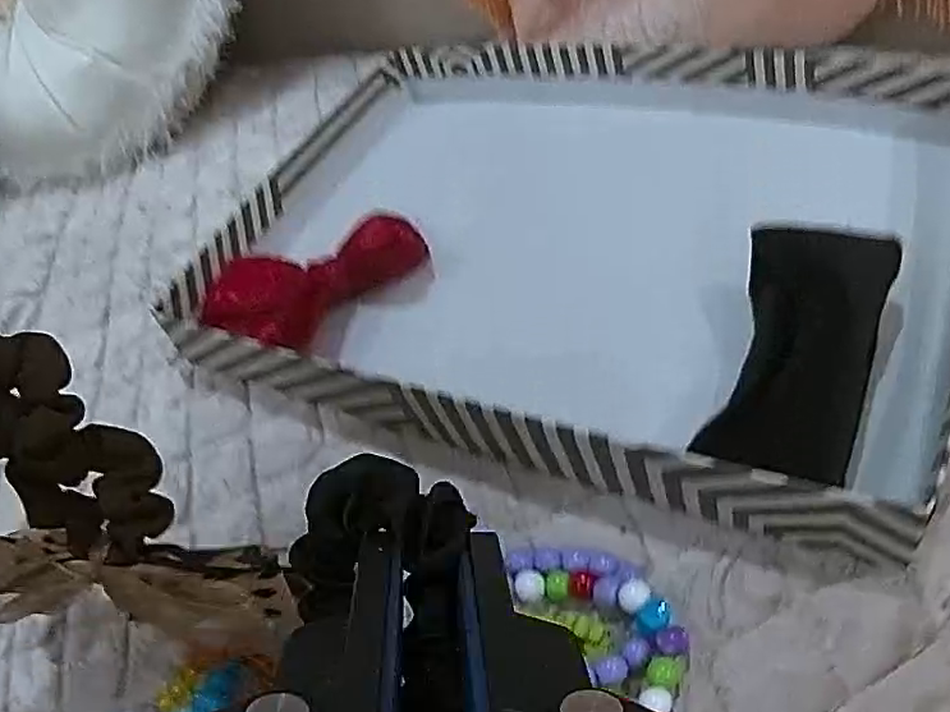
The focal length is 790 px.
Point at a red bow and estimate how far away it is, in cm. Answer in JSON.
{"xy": [272, 301], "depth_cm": 34.6}
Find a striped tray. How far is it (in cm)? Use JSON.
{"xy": [740, 497], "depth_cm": 20.9}
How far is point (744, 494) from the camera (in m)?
0.207
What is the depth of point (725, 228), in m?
0.313
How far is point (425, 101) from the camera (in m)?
0.470
